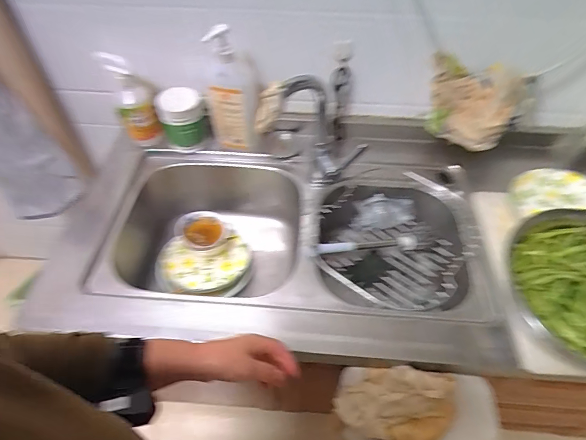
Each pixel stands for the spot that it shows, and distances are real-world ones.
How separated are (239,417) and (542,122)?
4.049ft

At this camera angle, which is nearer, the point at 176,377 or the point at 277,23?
the point at 176,377

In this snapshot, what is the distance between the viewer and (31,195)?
0.96 m

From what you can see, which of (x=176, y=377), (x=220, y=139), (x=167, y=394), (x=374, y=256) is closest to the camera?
(x=176, y=377)

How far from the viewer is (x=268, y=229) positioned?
0.97 m

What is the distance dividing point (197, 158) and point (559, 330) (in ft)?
2.56

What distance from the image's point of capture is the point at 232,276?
2.923ft

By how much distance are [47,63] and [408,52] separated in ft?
2.67

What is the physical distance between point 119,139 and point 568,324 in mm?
1078

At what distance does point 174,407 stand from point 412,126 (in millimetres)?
1163

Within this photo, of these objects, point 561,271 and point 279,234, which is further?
point 279,234

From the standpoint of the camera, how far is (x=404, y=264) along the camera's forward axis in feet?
2.65

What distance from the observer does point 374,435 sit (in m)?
0.58

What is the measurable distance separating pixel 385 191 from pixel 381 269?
0.18 metres

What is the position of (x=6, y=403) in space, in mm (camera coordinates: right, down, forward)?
(-168, 108, 219)

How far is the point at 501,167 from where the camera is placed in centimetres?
91.1

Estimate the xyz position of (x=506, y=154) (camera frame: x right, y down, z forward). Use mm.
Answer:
(516, -159, 897)

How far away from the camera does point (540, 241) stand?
25.04 inches

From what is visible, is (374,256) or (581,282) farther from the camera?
(374,256)

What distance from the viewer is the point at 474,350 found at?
59.2cm

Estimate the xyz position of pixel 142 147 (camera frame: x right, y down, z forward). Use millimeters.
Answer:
(-371, -178, 916)

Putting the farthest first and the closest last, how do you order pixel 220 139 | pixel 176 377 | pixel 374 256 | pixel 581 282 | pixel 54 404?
1. pixel 220 139
2. pixel 374 256
3. pixel 581 282
4. pixel 176 377
5. pixel 54 404

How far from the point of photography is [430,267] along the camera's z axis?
79.5 cm
